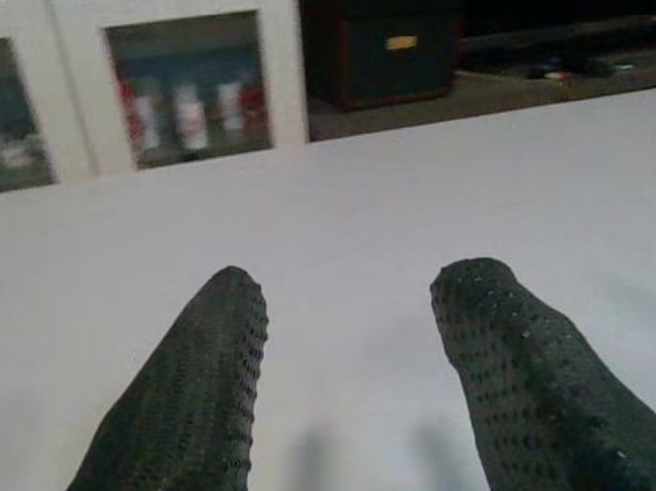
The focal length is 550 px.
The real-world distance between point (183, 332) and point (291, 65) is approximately 0.85 metres.
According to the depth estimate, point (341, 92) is 0.97 metres from the camera.
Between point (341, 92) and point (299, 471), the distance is 0.86 metres.
